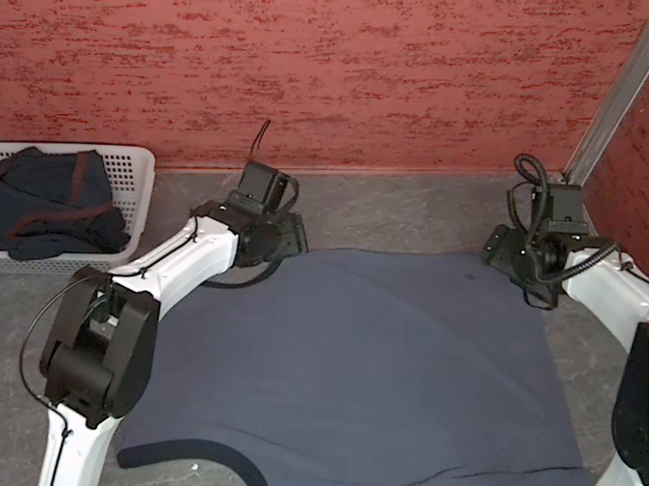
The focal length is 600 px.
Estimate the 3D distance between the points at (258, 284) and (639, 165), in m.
0.718
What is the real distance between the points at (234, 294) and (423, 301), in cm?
32.7
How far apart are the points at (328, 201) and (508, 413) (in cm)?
50.1
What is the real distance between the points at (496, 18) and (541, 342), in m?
0.543
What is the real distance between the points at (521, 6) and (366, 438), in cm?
73.3
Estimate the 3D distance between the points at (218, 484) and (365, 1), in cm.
77.3
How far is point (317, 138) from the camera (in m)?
1.213
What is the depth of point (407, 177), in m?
1.246
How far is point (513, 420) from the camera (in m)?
0.926
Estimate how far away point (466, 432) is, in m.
0.918
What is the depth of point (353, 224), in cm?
116.0
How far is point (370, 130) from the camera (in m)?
1.191
